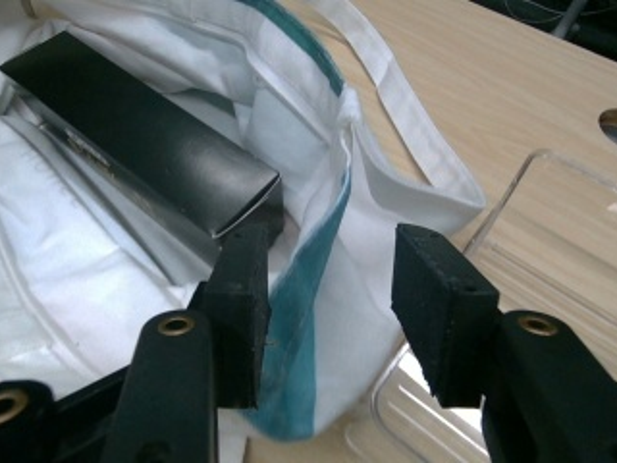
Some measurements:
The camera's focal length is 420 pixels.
How far does the point at (353, 309) lie from the point of view of this shot, in centimetres? 16.8
the point at (525, 116) further from lens than the point at (477, 211)
Return a boolean. true
i need the depth for the point at (558, 130)
Give it in centimetres. 33.0
